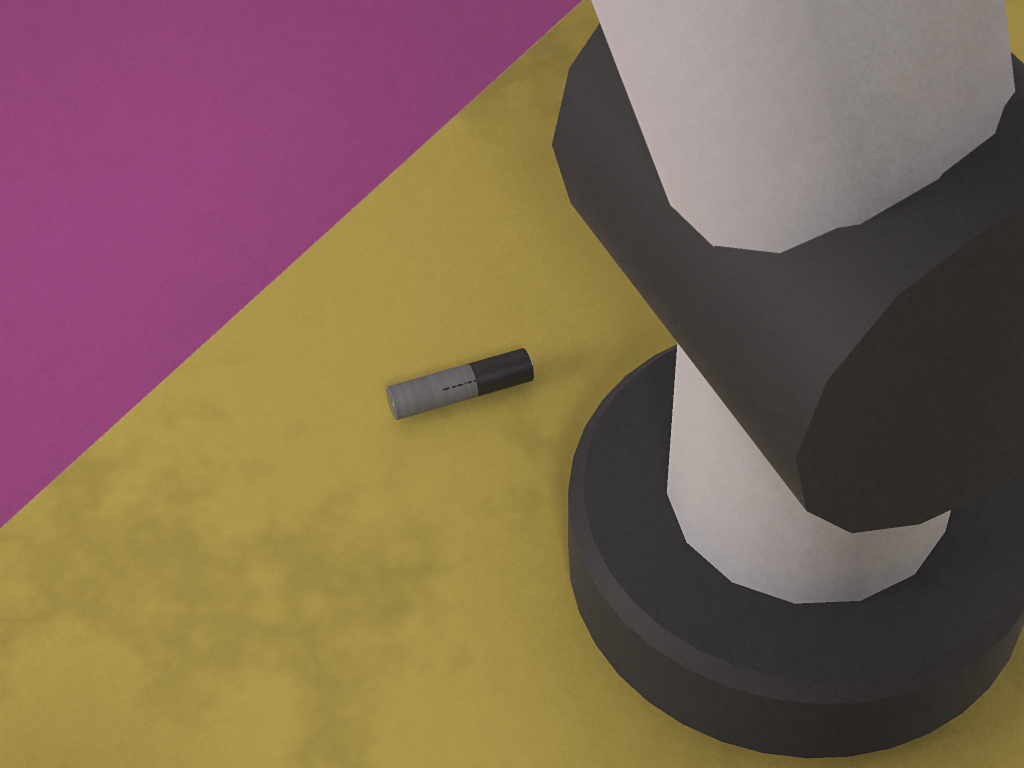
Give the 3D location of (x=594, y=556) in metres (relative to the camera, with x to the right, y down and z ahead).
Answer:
(0.021, 0.045, 0.468)

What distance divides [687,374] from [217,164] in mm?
1372

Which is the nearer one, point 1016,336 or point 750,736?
point 1016,336

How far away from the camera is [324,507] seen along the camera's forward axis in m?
0.52

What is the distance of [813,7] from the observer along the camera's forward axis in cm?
29.5

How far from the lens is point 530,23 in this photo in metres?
1.88

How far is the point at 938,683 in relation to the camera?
445 mm

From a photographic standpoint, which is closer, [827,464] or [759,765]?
[827,464]

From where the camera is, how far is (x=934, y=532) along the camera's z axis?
0.46 m

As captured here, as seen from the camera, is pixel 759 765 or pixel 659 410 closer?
pixel 759 765

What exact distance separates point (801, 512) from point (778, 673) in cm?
4.3

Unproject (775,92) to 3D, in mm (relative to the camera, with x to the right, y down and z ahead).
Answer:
(46, -51, 314)

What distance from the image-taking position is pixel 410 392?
1.759 feet

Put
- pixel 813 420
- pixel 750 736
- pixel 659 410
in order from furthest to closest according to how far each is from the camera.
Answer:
pixel 659 410 > pixel 750 736 > pixel 813 420

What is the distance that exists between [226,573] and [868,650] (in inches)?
7.08

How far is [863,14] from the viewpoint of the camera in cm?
30.0

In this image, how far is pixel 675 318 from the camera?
395 mm

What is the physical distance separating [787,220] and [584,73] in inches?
3.01

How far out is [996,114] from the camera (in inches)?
13.66

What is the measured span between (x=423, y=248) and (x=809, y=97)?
0.941ft

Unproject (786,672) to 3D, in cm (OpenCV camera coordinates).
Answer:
(6.7, 7.1, 44.2)

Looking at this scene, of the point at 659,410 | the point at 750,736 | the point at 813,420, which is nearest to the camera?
the point at 813,420
